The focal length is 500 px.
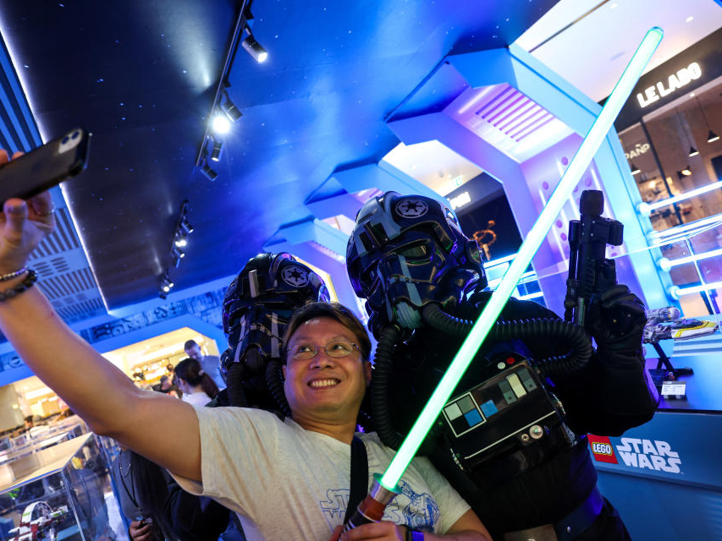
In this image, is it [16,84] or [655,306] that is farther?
[655,306]

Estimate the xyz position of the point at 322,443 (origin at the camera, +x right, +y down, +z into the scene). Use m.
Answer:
(-0.10, 0.44, 1.26)

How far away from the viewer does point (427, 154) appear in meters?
8.80

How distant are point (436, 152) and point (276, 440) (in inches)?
323

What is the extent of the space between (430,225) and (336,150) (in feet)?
15.1

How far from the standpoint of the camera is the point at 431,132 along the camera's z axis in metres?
5.69

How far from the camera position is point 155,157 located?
4420 mm

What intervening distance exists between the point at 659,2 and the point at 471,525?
21.1 feet

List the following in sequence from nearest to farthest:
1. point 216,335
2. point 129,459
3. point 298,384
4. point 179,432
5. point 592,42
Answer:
point 179,432 → point 298,384 → point 129,459 → point 592,42 → point 216,335

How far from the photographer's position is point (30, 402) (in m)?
16.4

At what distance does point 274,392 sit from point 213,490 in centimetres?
73

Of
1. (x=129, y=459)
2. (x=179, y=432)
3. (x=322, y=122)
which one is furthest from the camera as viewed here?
(x=322, y=122)

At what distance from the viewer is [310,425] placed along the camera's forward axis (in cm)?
132

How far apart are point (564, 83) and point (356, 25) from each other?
2273 millimetres

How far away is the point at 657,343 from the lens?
6.82 ft

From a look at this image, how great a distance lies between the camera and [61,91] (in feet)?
10.1

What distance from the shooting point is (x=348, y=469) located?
121cm

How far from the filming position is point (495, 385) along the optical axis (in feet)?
3.78

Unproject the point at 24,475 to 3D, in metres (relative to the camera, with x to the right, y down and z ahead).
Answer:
(-2.19, 1.33, 3.24)

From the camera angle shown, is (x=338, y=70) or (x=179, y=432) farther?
(x=338, y=70)

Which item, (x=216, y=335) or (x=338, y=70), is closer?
(x=338, y=70)

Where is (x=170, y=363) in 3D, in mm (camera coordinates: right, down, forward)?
(-6087, 2964, 15981)

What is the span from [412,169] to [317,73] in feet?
18.9
